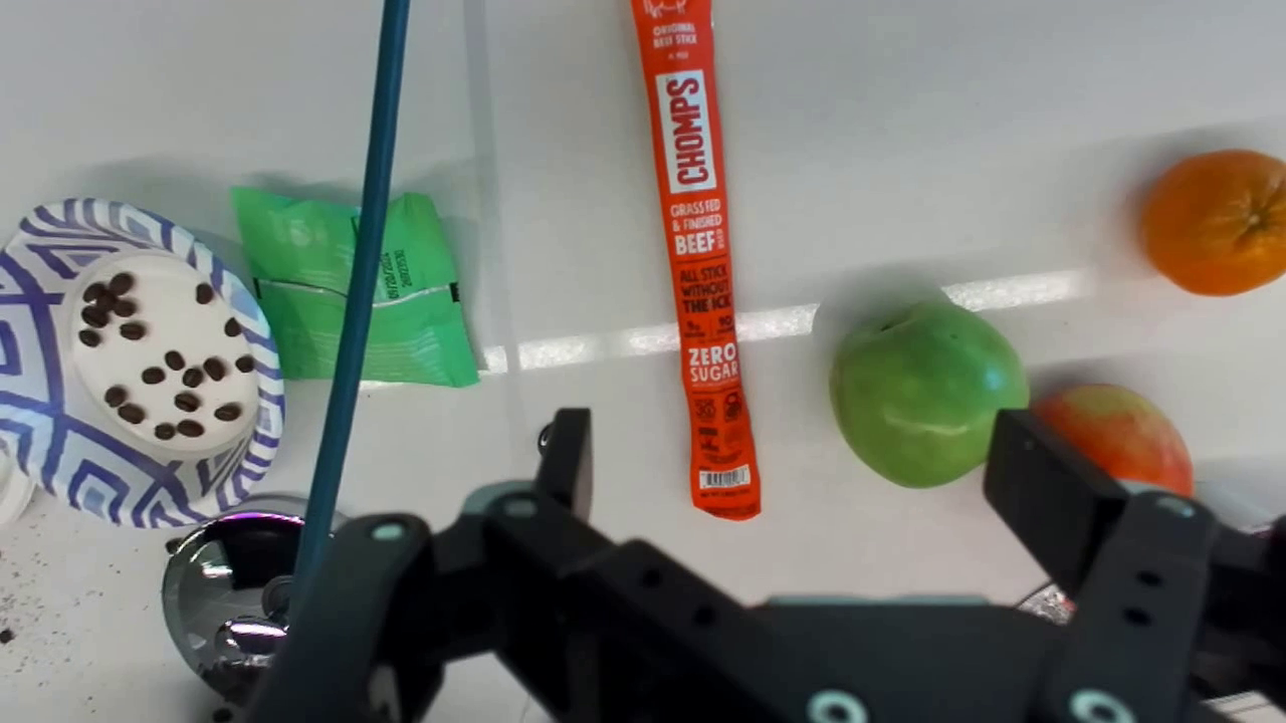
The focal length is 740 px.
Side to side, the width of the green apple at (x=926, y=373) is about 6.9cm.
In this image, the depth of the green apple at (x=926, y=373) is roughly 26.9cm.
